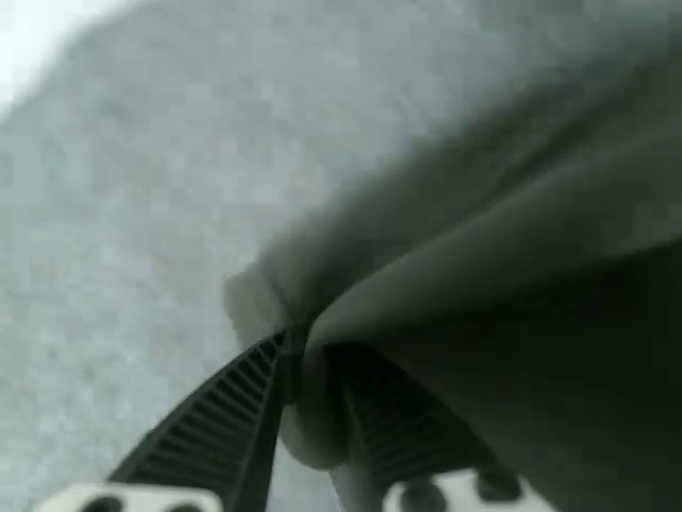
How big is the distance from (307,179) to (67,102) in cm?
11.8

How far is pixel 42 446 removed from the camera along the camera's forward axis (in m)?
0.201

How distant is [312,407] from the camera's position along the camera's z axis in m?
0.127

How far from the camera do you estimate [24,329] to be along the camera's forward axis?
0.207 meters

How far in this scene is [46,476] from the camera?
199 mm

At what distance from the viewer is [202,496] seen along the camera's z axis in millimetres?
75

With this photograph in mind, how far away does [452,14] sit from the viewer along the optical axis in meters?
0.146

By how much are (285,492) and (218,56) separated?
0.150 m

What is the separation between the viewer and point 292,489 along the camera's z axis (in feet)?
0.500

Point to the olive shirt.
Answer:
(514, 268)

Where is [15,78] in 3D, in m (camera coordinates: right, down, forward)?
(-0.144, -0.079, 0.215)

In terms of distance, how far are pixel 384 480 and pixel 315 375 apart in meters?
0.048

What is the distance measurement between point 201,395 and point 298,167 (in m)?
0.086

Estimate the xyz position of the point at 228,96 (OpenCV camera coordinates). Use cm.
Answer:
(-4.0, -5.6, 17.3)

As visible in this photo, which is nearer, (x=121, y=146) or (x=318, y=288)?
(x=318, y=288)

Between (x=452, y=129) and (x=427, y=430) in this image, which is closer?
(x=427, y=430)

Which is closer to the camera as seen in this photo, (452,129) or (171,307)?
(452,129)

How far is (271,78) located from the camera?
167mm
